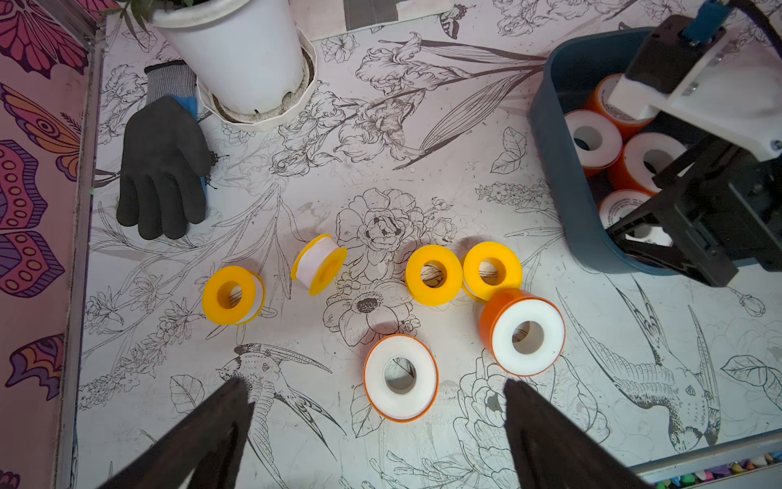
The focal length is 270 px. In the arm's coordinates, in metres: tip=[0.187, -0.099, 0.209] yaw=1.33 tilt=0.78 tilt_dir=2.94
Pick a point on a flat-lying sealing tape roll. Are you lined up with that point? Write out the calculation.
Flat-lying sealing tape roll: pixel (234, 294)
Where the gripper would land if lowered vertically: (385, 355)
Gap right in the picture ≈ -0.171 m
Gap up in the picture ≈ 0.060 m
Picture right, in the arm's axes = (cos(yaw), sin(yaw)) = (cos(1.33), sin(1.33)) = (0.238, 0.971)
Picture up, in the arm's axes = (-sin(yaw), cos(yaw)) = (-0.971, 0.238)
Move = gap right × picture right + gap up × picture up = -0.171 × (0.238, 0.971) + 0.060 × (-0.971, 0.238) = (-0.099, -0.152) m
Target = tip + move = (0.187, -0.099) + (-0.099, -0.152) = (0.088, -0.251) m
Length of the move = √((-0.099)² + (-0.152)²) = 0.181 m
Lined up (within 0.02 m)? 0.181 ≥ 0.02, so no
